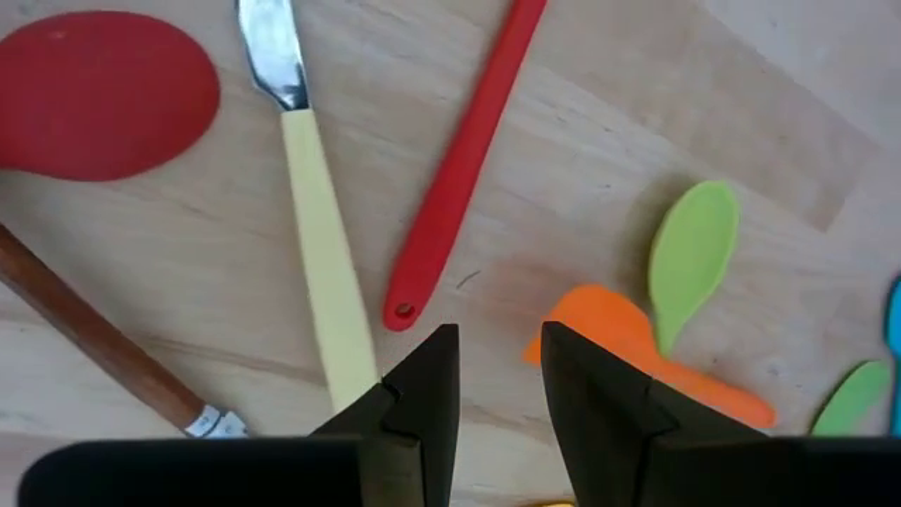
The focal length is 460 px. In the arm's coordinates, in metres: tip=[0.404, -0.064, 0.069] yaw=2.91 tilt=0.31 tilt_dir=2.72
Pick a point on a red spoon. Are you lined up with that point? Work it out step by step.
Red spoon: at (99, 90)
Where the gripper would land: (427, 241)
Gap right in the image ≈ -0.093 m
Gap up in the image ≈ 0.054 m
Image right, in the arm's axes = (cos(yaw), sin(yaw)) = (cos(2.91), sin(2.91)) = (-0.973, 0.230)
Image up, in the arm's axes = (-sin(yaw), cos(yaw)) = (-0.230, -0.973)
Move = gap right × image right + gap up × image up = -0.093 × (-0.973, 0.230) + 0.054 × (-0.230, -0.973) = (0.078, -0.074) m
New position = tip + move = (0.404, -0.064) + (0.078, -0.074) = (0.482, -0.138) m
Length of the move = √(0.078² + (-0.074)²) = 0.108 m
Lined up (within 0.02 m)? 0.108 ≥ 0.02, so no
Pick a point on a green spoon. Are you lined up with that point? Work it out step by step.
Green spoon: at (690, 254)
Where the gripper would land: (427, 241)
Gap right in the image ≈ 0.119 m
Gap up in the image ≈ -0.019 m
Image right, in the arm's axes = (cos(yaw), sin(yaw)) = (cos(2.91), sin(2.91)) = (-0.973, 0.230)
Image up, in the arm's axes = (-sin(yaw), cos(yaw)) = (-0.230, -0.973)
Move = gap right × image right + gap up × image up = 0.119 × (-0.973, 0.230) + (-0.019) × (-0.230, -0.973) = (-0.111, 0.046) m
New position = tip + move = (0.404, -0.064) + (-0.111, 0.046) = (0.293, -0.018) m
Length of the move = √((-0.111)² + 0.046²) = 0.120 m
Lined up (within 0.02 m)? 0.120 ≥ 0.02, so no
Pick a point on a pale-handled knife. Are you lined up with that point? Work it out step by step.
Pale-handled knife: at (321, 240)
Where the gripper would land: (427, 241)
Gap right in the image ≈ -0.037 m
Gap up in the image ≈ 0.005 m
Image right, in the arm's axes = (cos(yaw), sin(yaw)) = (cos(2.91), sin(2.91)) = (-0.973, 0.230)
Image up, in the arm's axes = (-sin(yaw), cos(yaw)) = (-0.230, -0.973)
Move = gap right × image right + gap up × image up = -0.037 × (-0.973, 0.230) + 0.005 × (-0.230, -0.973) = (0.035, -0.013) m
New position = tip + move = (0.404, -0.064) + (0.035, -0.013) = (0.439, -0.077) m
Length of the move = √(0.035² + (-0.013)²) = 0.037 m
Lined up (within 0.02 m)? 0.037 ≥ 0.02, so no
